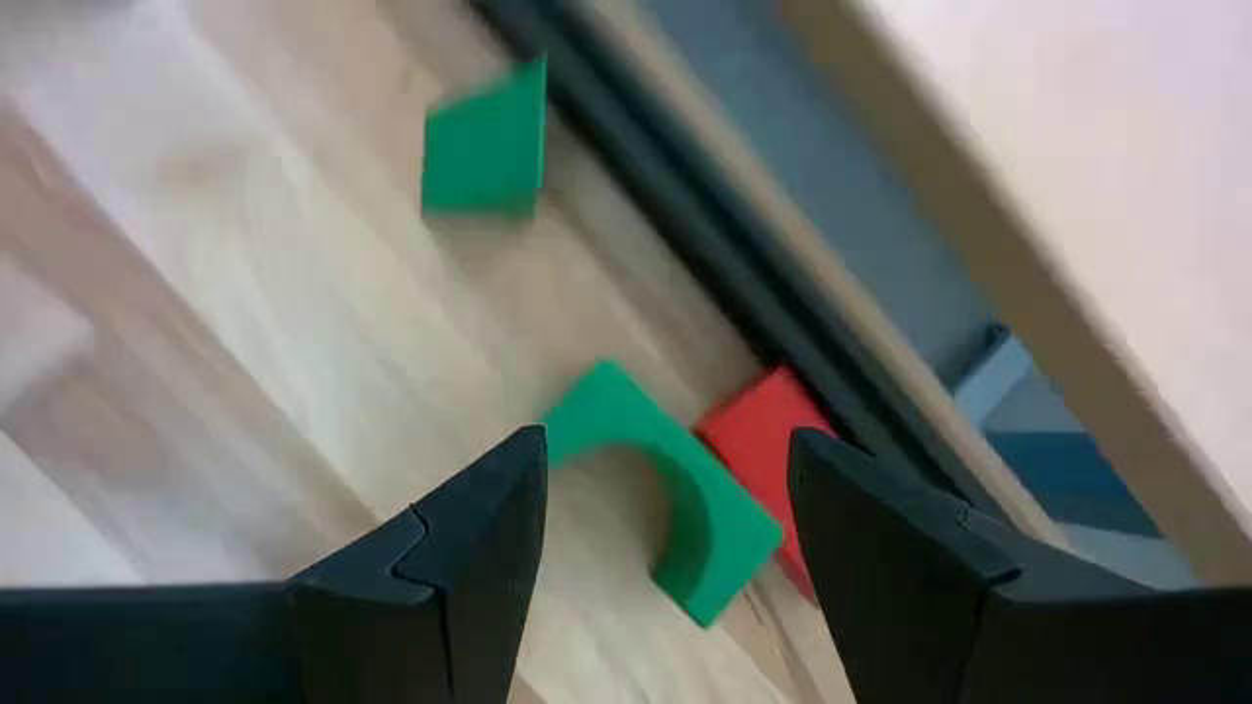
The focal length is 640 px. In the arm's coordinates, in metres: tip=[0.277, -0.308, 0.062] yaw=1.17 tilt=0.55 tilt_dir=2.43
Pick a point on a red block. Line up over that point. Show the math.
Red block: at (746, 429)
Spot straight below the gripper: (618, 458)
Error right in the picture ≈ 0.033 m
Error up in the picture ≈ 0.007 m
Picture right, in the arm's axes = (cos(yaw), sin(yaw)) = (cos(1.17), sin(1.17)) = (0.390, 0.921)
Picture up, in the arm's axes = (-sin(yaw), cos(yaw)) = (-0.921, 0.390)
Move = error right × picture right + error up × picture up = 0.033 × (0.390, 0.921) + 0.007 × (-0.921, 0.390) = (0.006, 0.033) m
Target = tip + move = (0.277, -0.308) + (0.006, 0.033) = (0.283, -0.275) m
Distance to move = √(0.006² + 0.033²) = 0.034 m
Lined up before the move (within 0.02 m)? 0.034 ≥ 0.02, so no
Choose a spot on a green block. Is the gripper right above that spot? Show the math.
Green block: at (484, 128)
Spot straight below the gripper: (618, 458)
Error right in the picture ≈ -0.038 m
Error up in the picture ≈ 0.083 m
Picture right, in the arm's axes = (cos(yaw), sin(yaw)) = (cos(1.17), sin(1.17)) = (0.390, 0.921)
Picture up, in the arm's axes = (-sin(yaw), cos(yaw)) = (-0.921, 0.390)
Move = error right × picture right + error up × picture up = -0.038 × (0.390, 0.921) + 0.083 × (-0.921, 0.390) = (-0.091, -0.003) m
Target = tip + move = (0.277, -0.308) + (-0.091, -0.003) = (0.186, -0.311) m
Distance to move = √((-0.091)² + (-0.003)²) = 0.091 m
Lined up (within 0.02 m)? 0.091 ≥ 0.02, so no
